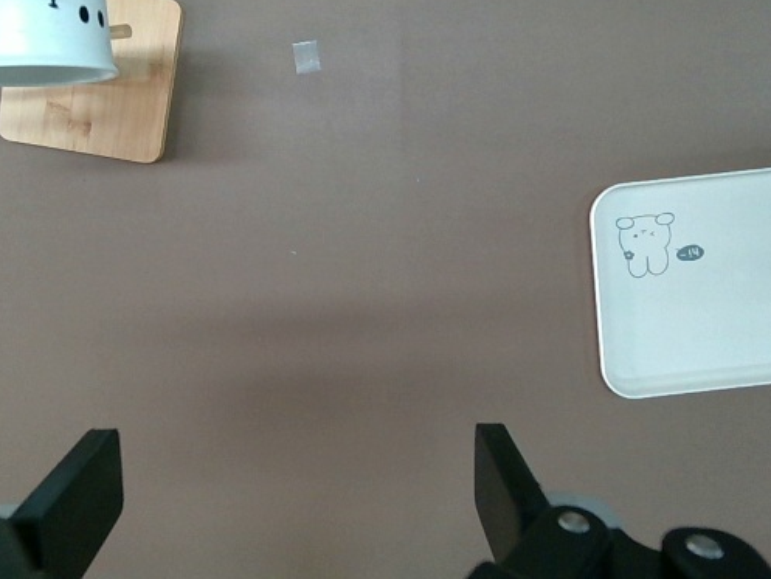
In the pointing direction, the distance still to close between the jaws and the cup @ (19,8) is 14.8 centimetres.
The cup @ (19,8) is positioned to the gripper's left.
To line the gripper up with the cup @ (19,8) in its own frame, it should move 15.0 centimetres left and 15.2 centimetres up.
